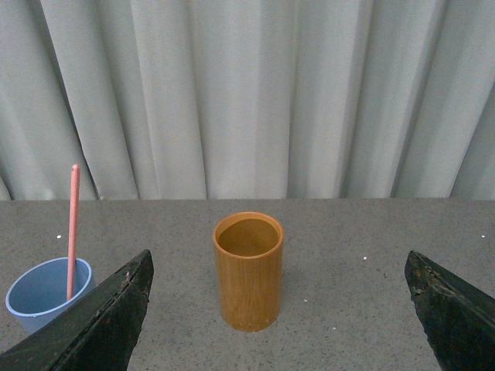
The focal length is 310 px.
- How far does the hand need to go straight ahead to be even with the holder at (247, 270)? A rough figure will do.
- roughly 16 centimetres
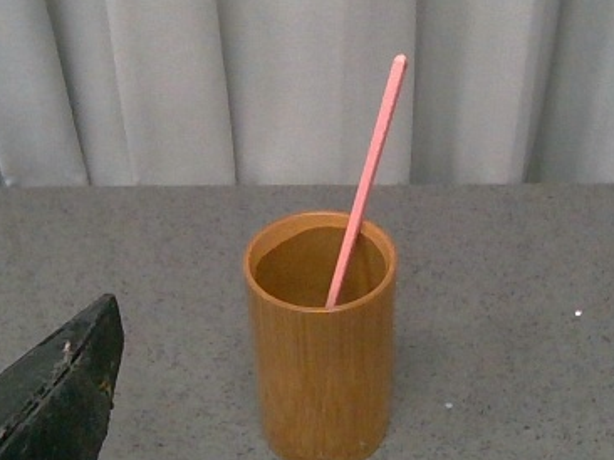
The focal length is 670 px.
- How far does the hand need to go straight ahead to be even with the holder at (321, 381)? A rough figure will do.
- roughly 16 centimetres
